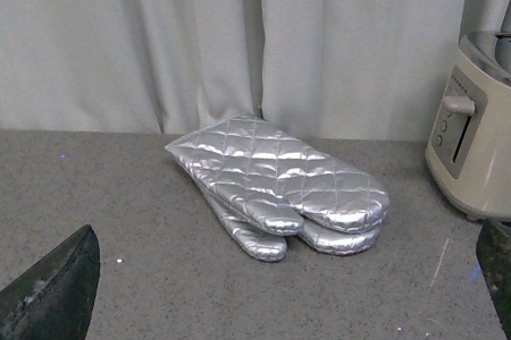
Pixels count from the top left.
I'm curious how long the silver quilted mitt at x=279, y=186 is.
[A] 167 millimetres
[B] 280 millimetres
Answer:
B
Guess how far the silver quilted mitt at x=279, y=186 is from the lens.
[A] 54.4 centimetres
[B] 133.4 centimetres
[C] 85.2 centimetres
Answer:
A
